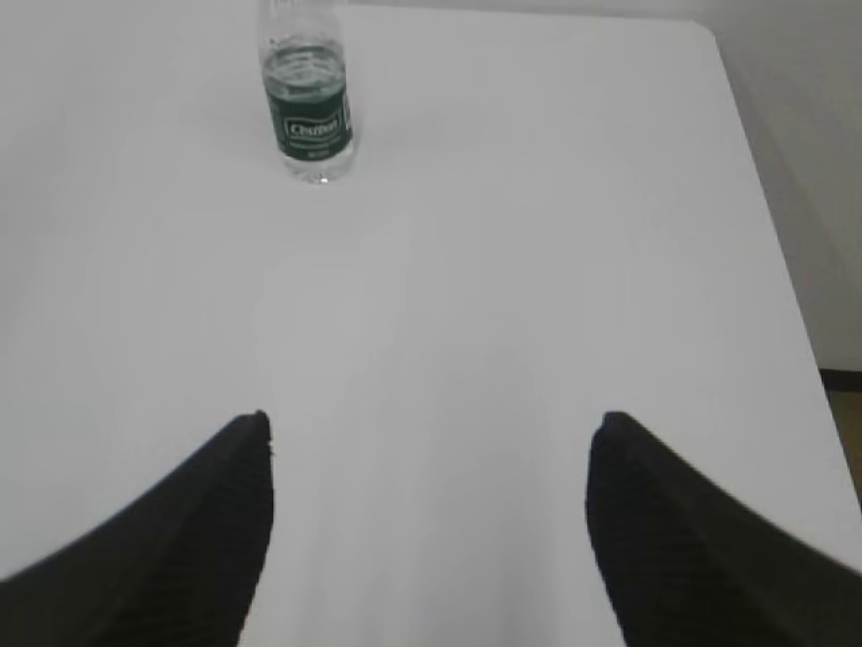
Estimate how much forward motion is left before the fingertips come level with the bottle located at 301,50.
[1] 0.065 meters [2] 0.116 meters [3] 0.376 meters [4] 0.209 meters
3
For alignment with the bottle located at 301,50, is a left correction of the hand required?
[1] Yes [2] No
1
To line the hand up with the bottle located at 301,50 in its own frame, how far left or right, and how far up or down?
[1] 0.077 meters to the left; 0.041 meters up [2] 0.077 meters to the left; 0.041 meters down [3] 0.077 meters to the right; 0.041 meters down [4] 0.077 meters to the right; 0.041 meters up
1
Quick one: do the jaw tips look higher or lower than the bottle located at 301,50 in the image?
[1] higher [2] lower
2
